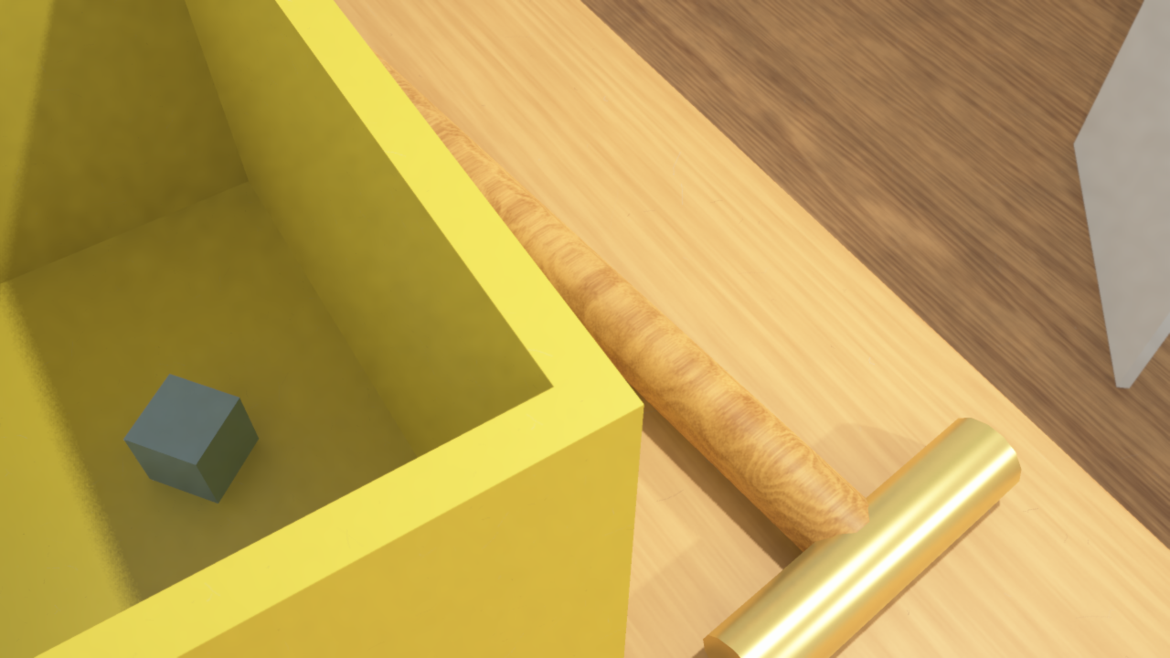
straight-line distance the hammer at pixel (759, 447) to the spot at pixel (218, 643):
21.1cm
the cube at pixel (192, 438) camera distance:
34.2cm
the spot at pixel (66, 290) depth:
40.7cm
